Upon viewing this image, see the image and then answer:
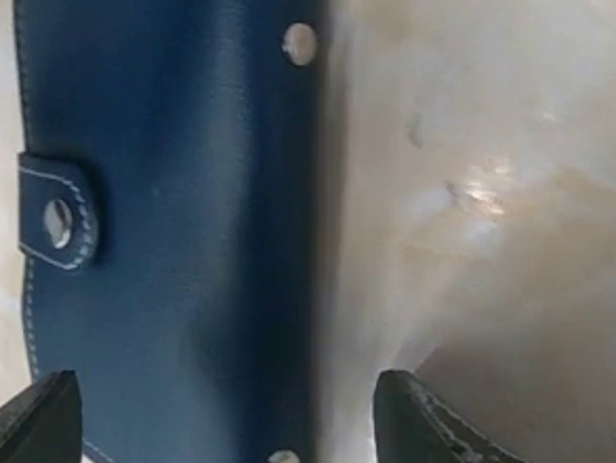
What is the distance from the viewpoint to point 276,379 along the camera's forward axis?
15.4cm

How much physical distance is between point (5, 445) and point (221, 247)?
5.5 cm

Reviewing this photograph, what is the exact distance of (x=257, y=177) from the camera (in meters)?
0.15

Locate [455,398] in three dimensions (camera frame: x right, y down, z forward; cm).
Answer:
(2.3, 2.6, 14.3)

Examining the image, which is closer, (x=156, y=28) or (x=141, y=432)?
(x=156, y=28)

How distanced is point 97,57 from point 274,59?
40 millimetres

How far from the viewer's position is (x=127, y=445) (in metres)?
0.18

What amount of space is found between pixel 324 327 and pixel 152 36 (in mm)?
58

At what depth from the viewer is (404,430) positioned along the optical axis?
0.12 m

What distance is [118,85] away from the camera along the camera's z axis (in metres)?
0.16

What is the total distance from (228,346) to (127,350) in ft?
0.10

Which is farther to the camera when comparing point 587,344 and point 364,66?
point 364,66

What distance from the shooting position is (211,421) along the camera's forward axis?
158 mm

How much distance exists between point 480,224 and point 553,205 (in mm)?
12

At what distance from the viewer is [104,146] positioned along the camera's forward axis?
0.17 m

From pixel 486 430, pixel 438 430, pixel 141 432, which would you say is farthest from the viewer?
pixel 141 432

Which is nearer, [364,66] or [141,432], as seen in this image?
[364,66]

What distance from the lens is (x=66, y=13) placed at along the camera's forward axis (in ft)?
0.56

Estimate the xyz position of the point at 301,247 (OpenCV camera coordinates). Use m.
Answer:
(-0.001, 0.003, 0.153)

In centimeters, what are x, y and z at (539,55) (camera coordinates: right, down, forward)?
(3.1, -2.4, 12.5)

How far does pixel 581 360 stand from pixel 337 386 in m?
0.05

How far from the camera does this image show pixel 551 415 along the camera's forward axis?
13.1cm

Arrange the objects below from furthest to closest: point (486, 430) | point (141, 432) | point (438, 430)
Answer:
point (141, 432), point (486, 430), point (438, 430)
